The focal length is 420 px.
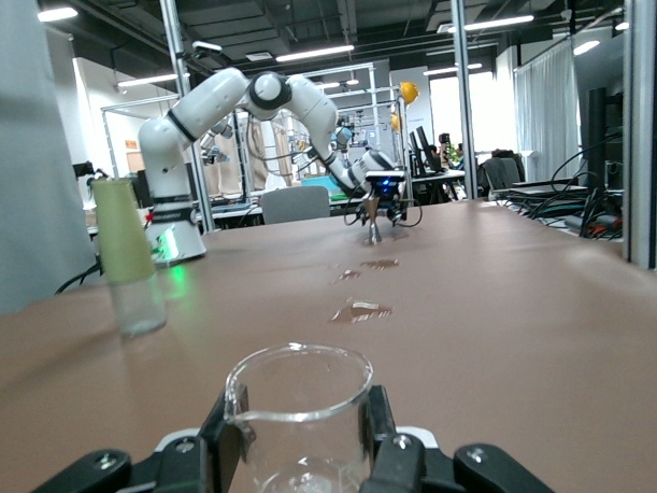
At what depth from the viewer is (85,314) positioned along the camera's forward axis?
30.67 inches

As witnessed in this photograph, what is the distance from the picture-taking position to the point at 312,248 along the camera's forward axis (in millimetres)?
1162

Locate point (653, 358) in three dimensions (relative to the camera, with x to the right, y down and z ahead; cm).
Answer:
(29.8, 10.3, 37.4)

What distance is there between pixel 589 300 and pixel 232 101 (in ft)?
3.336

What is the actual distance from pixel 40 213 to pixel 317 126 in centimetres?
125.0

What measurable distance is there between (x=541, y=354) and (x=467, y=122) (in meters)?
1.453

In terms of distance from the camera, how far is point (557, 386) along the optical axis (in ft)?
1.158

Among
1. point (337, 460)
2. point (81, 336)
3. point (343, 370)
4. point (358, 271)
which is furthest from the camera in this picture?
point (358, 271)

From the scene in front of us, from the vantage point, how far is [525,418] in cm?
31.9

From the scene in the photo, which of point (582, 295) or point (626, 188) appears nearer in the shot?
point (582, 295)

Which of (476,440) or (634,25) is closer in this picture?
(476,440)

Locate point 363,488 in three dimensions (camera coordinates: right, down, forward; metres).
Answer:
(0.008, 0.052, 0.089)

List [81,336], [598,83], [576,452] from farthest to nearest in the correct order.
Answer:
[598,83] > [81,336] > [576,452]

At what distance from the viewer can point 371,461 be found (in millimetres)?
126

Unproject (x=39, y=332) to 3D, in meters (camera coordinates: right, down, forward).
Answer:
(-0.495, 0.146, 0.709)

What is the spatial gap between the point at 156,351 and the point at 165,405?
15.9 centimetres

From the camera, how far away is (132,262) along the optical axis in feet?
2.008

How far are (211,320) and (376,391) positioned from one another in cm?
55.1

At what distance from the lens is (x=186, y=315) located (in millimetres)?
700

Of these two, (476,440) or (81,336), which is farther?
(81,336)

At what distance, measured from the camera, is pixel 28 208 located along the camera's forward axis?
1.637 meters

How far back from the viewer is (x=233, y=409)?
0.138m

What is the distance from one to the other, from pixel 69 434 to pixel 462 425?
0.354 metres
